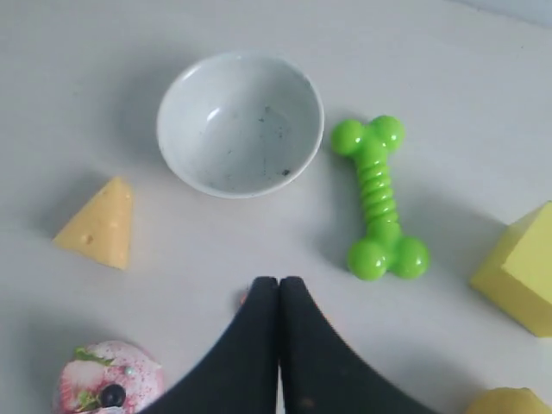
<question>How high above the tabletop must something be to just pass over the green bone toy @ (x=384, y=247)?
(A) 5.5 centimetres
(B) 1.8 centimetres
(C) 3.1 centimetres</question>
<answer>(C) 3.1 centimetres</answer>
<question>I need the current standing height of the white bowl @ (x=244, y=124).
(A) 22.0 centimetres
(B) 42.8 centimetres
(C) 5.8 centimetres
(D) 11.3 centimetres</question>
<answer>(C) 5.8 centimetres</answer>
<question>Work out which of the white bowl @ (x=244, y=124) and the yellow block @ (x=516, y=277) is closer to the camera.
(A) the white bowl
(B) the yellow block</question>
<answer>(B) the yellow block</answer>
